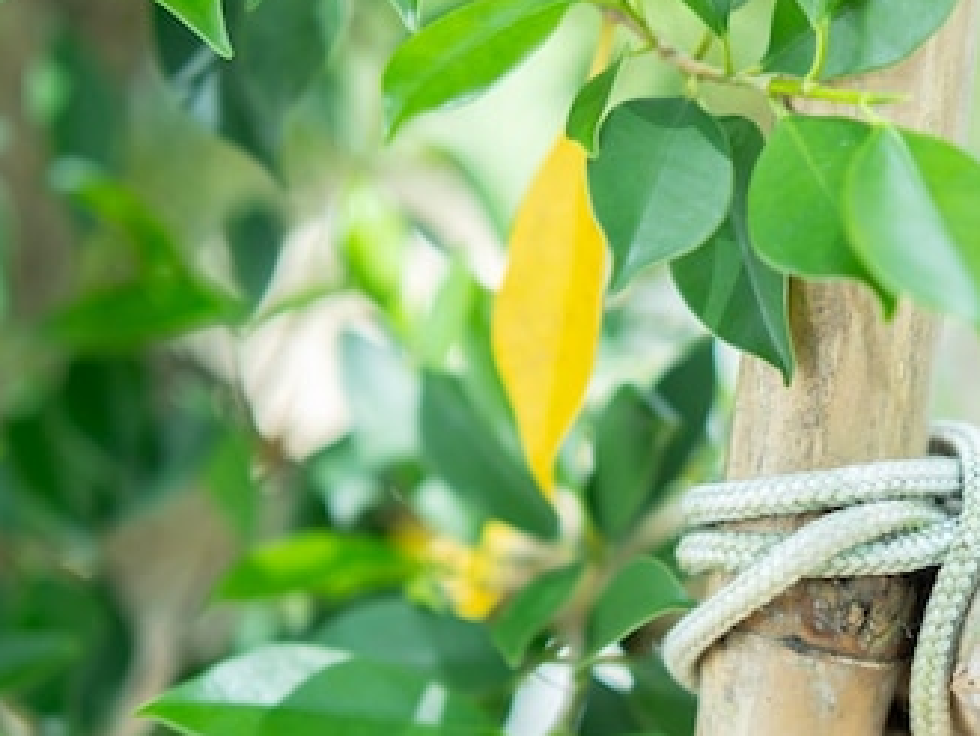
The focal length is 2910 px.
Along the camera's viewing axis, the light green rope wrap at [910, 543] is 0.52 m out.
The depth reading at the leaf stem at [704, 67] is 0.53 m.
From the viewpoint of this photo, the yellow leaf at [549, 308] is 0.58 m away.
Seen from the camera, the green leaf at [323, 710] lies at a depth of 0.57 m.
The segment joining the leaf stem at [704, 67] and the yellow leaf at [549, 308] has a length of 0.07 m.
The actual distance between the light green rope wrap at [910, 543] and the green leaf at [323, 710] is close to 0.13 m.
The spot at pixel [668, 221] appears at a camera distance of 0.51 m.
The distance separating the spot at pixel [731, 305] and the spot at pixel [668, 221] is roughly 0.02 m.
